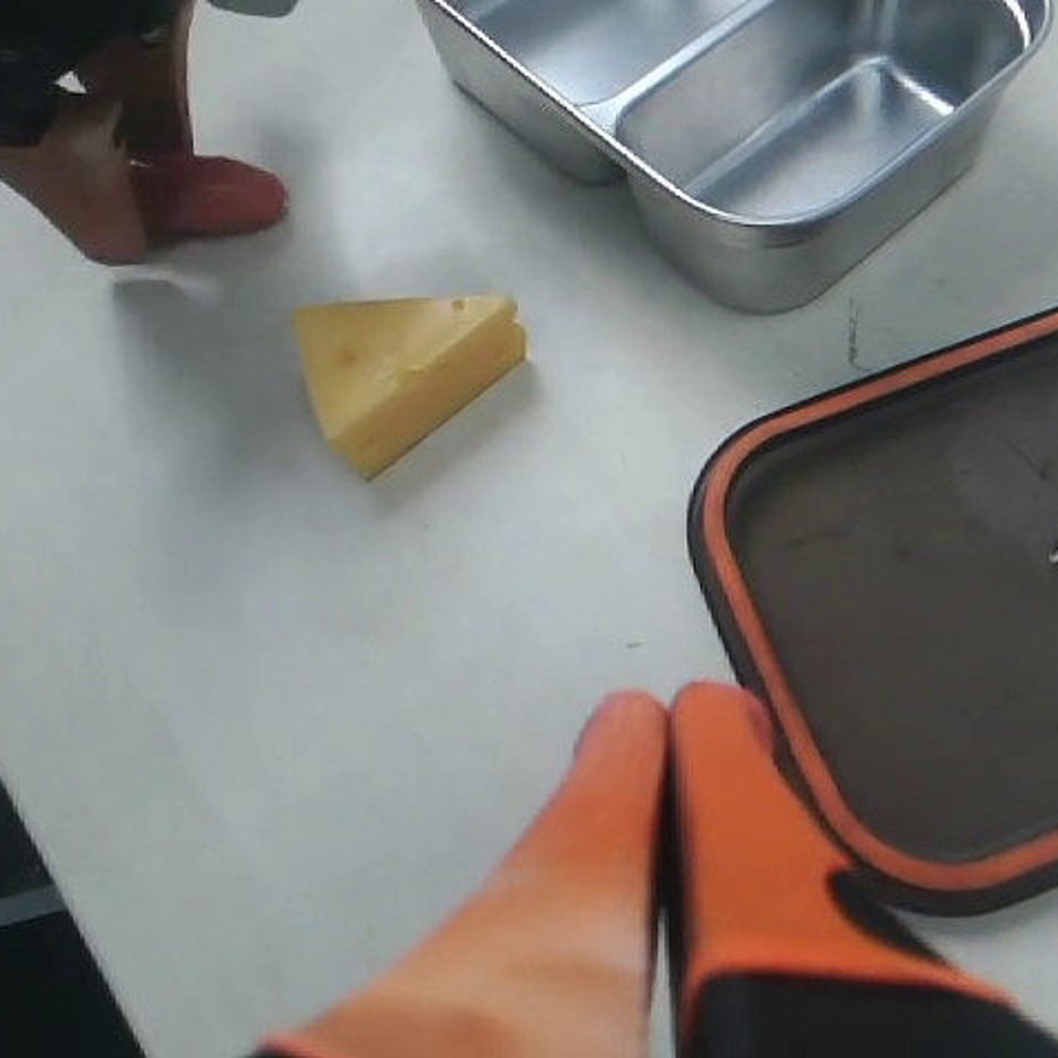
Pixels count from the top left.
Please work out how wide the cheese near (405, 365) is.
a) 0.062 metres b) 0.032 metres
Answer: a
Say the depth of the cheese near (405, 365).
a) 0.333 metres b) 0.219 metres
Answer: a
